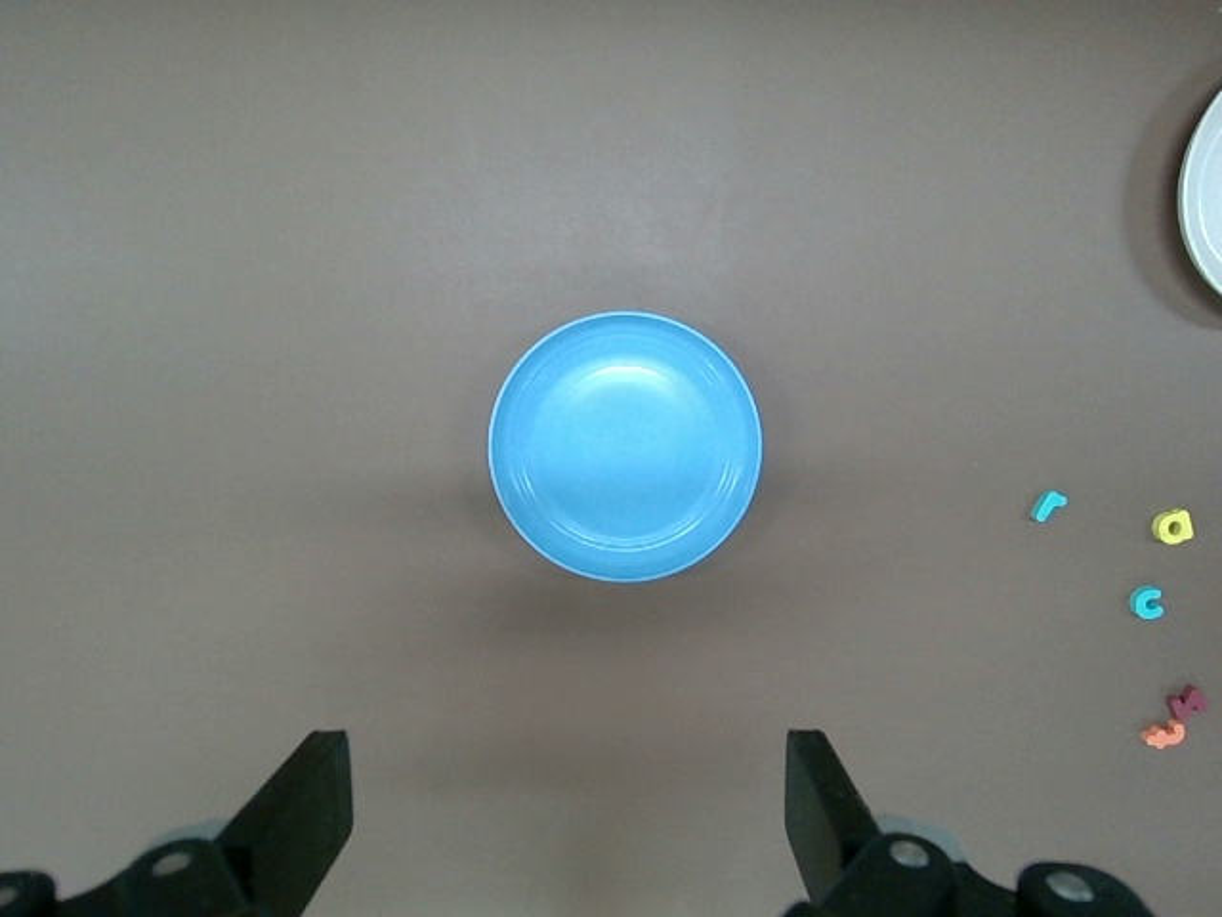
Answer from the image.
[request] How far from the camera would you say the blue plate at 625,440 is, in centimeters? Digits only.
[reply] 55.4
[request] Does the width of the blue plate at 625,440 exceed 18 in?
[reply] no
